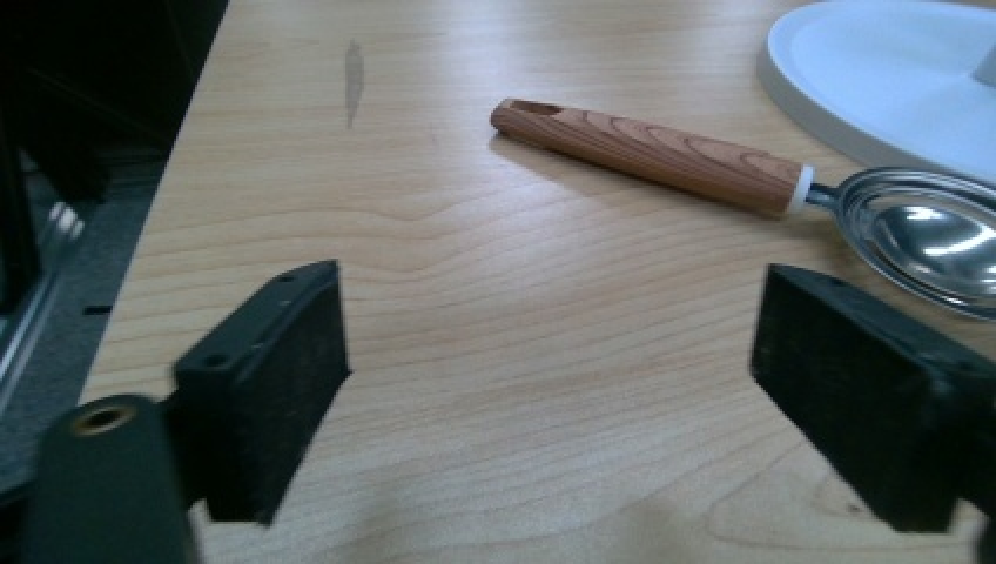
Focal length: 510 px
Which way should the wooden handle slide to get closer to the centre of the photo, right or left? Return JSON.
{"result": "left"}

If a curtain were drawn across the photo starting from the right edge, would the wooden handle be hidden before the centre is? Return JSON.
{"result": "yes"}

